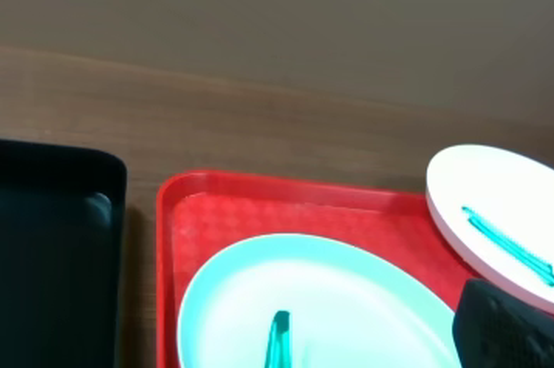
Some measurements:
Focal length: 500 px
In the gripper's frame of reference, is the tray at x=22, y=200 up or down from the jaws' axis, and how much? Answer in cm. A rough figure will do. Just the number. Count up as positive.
-13
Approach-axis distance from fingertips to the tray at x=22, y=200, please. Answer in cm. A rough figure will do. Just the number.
23
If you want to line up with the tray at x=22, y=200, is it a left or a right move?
left
